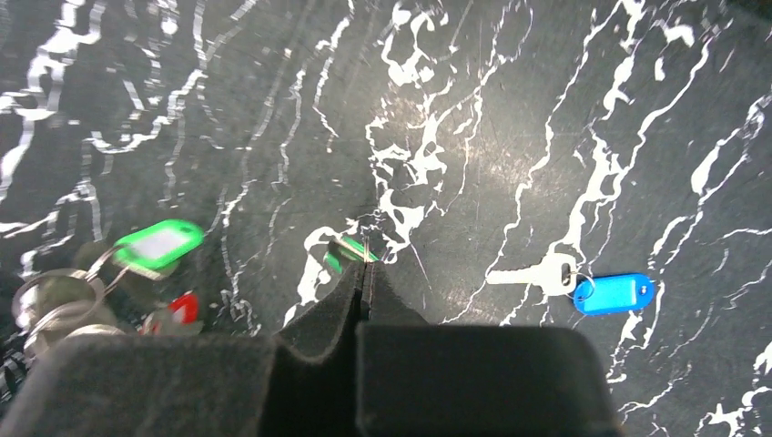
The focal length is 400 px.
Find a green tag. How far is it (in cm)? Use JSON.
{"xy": [159, 243], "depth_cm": 21.7}
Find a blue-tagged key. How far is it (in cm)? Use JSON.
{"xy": [620, 293], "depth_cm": 23.3}
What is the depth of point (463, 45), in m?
0.218
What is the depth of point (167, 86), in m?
0.227
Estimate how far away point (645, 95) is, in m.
0.220
